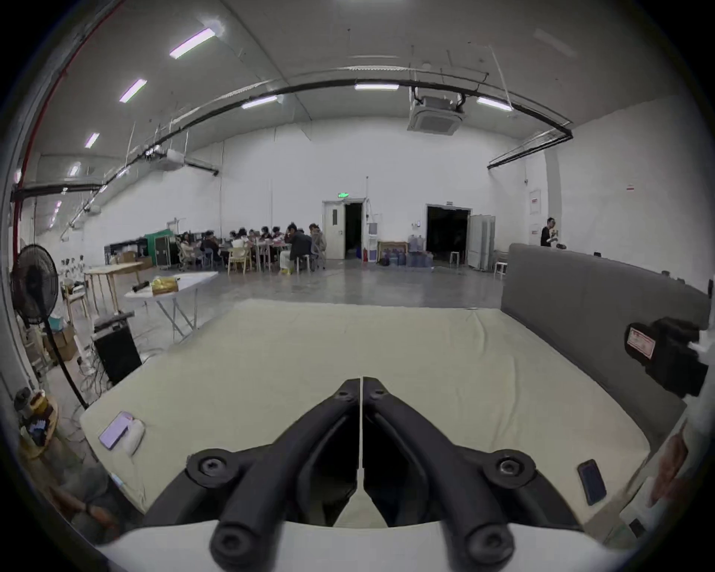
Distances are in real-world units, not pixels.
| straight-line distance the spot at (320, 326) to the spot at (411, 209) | 6.53 m |
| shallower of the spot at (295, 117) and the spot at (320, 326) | the spot at (320, 326) |
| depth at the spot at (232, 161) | 6.53 m |
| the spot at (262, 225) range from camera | 7.11 m |
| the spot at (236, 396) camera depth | 0.56 m |
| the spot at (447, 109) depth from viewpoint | 2.68 m |
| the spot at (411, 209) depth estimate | 6.66 m |
